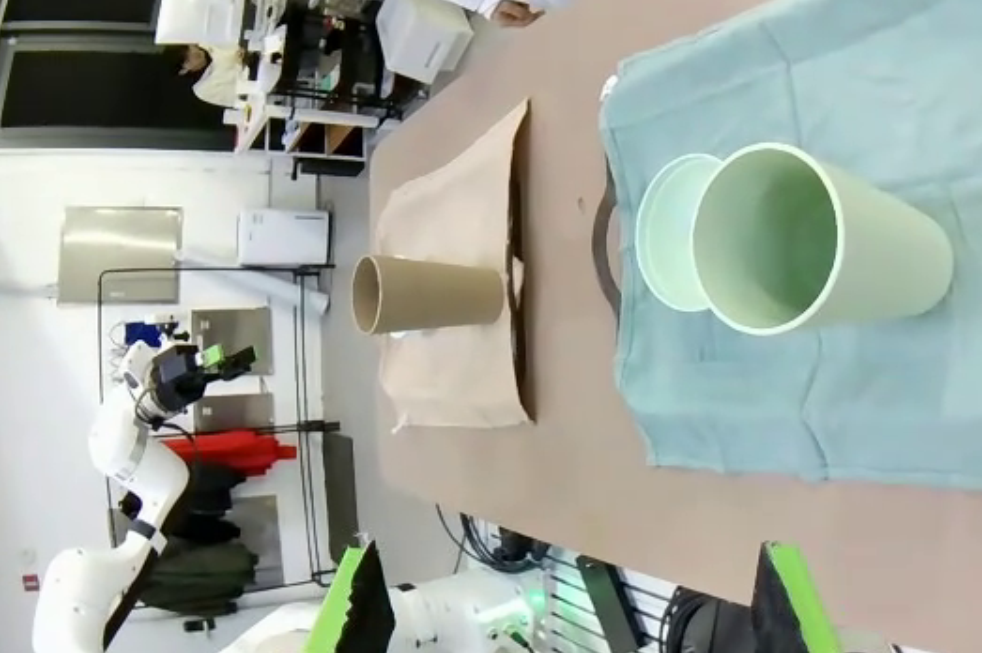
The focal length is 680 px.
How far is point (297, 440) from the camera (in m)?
4.214
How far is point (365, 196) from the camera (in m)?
3.615
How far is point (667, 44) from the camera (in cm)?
54.3
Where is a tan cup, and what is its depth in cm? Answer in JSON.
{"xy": [398, 295], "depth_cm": 68.5}
